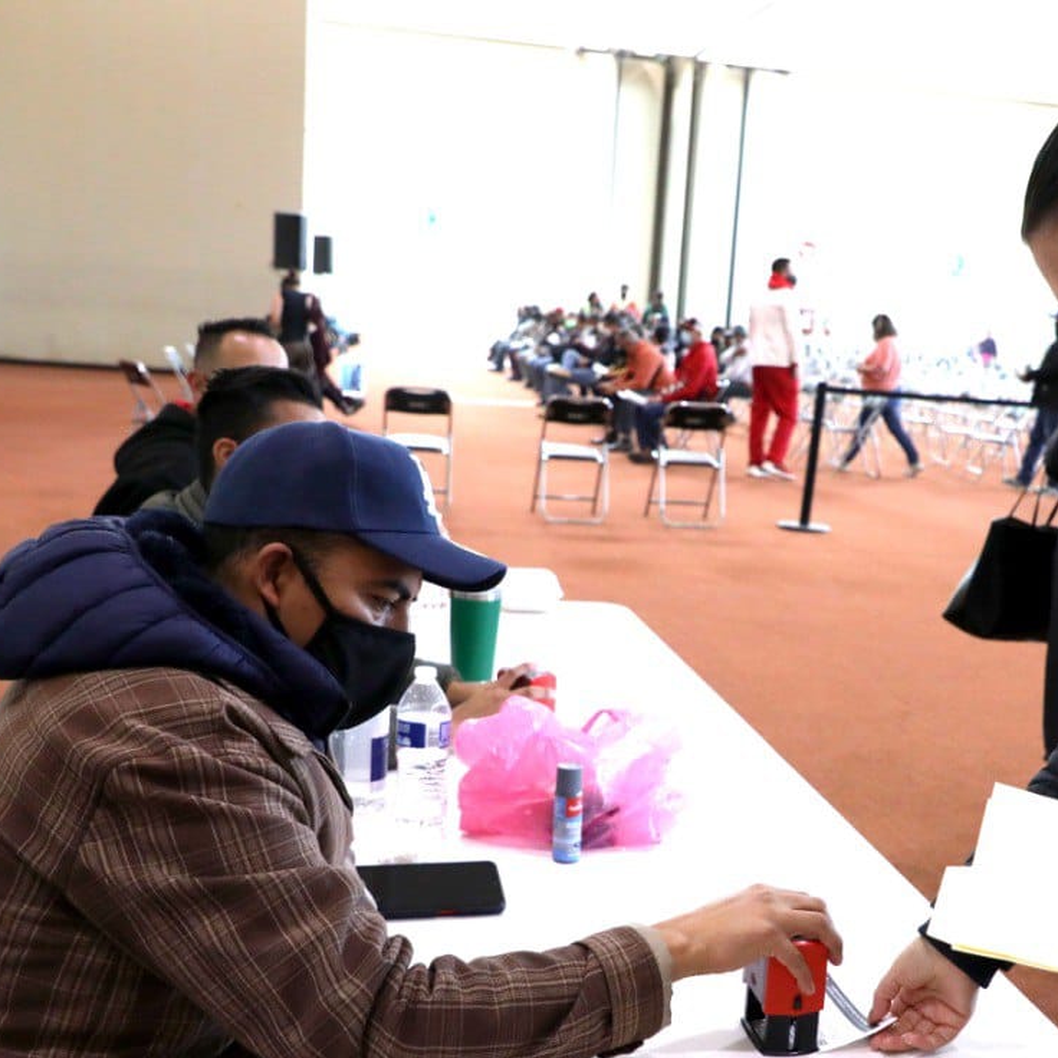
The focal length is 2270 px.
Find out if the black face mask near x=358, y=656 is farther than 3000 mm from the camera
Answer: No
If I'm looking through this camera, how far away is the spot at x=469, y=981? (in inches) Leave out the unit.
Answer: 69.8
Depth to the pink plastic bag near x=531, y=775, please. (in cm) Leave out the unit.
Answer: 232.7
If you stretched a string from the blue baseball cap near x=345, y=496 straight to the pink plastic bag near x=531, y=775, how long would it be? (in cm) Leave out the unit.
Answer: 50.3
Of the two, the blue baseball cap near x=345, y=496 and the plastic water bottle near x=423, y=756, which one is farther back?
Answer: plastic water bottle
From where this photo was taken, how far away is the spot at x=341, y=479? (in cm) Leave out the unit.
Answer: 191.3
